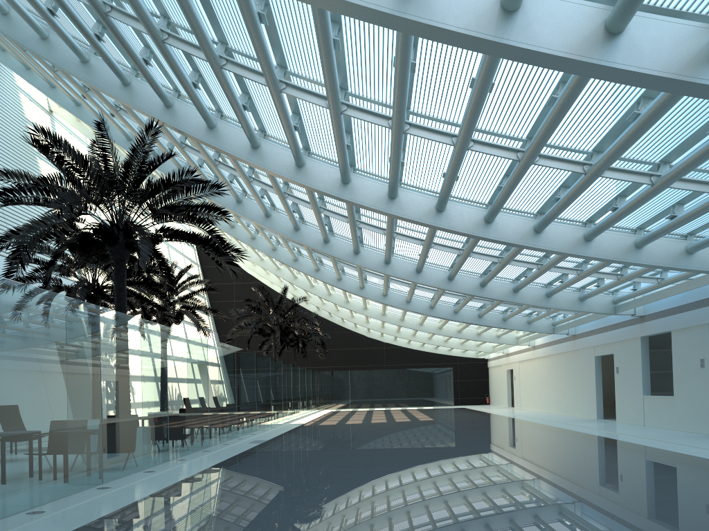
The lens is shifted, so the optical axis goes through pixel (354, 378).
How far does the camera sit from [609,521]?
5792 mm

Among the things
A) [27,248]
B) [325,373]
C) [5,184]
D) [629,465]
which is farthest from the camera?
[325,373]

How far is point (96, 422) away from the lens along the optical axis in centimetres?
877

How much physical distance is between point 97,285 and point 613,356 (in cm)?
2460

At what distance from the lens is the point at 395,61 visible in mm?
6943

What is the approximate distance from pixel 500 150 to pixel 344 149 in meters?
2.72

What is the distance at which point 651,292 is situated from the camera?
55.4 ft

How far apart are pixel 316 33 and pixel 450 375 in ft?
115

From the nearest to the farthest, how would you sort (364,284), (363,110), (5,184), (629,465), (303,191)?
(363,110) < (629,465) < (303,191) < (5,184) < (364,284)

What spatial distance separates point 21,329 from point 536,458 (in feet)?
27.5

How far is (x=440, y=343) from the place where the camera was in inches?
1410

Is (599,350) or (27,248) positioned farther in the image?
(599,350)

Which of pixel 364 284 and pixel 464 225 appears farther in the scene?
pixel 364 284

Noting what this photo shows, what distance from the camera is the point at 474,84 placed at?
6958mm

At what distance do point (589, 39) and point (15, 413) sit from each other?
7.02 m

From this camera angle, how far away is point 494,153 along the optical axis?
8.69 meters

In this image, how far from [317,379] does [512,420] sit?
64.7 feet

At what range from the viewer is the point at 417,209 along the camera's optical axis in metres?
11.7

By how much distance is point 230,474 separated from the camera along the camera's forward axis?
9.92 m

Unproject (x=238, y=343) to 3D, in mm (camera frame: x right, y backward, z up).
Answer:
(-8253, -42958, 2451)

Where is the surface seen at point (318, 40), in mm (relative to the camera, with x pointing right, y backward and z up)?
(-420, -6972, 3900)

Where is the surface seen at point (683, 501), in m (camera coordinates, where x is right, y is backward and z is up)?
(3.62, -6.65, -1.37)
